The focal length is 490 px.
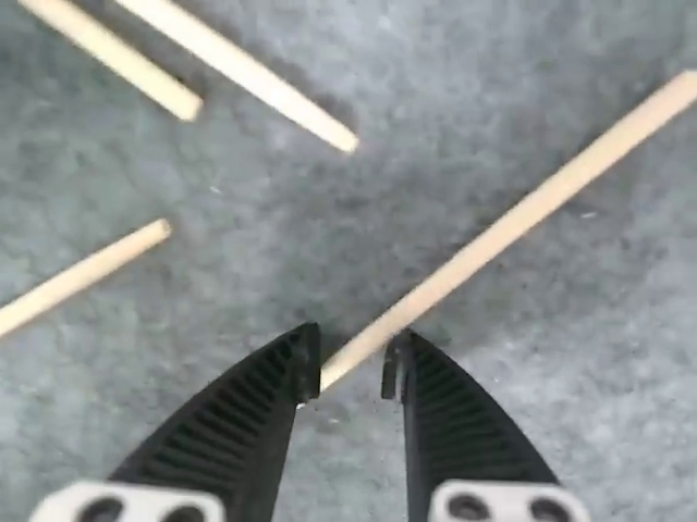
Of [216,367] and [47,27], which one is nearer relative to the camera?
[47,27]

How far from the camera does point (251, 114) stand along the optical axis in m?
0.105

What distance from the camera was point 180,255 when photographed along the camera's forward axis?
11.7cm

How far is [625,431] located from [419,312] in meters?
0.065

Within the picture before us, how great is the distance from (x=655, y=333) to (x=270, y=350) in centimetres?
9.2

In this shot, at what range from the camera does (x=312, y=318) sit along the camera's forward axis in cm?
12.2

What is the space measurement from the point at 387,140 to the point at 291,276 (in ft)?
0.129

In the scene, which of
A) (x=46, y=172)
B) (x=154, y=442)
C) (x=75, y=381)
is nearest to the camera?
(x=154, y=442)

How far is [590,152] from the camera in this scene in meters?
0.104

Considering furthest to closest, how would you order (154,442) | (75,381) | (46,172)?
(75,381), (46,172), (154,442)

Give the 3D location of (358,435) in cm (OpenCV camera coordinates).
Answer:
(0.0, 4.8, 13.5)

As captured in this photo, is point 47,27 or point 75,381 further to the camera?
point 75,381

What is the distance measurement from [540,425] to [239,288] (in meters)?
0.086

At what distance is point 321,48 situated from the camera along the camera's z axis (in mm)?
100

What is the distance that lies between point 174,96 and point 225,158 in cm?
1.6

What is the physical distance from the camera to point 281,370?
10.9cm

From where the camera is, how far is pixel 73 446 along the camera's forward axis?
0.461ft

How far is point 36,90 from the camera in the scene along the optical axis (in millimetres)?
105

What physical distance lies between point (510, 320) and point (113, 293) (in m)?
0.098

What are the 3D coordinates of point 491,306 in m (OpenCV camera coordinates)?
(0.032, 0.011, 0.118)

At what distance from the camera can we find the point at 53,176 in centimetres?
11.2

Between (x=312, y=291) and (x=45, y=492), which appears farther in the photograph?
(x=45, y=492)

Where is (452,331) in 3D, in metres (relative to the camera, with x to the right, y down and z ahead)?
(0.023, 0.017, 0.121)
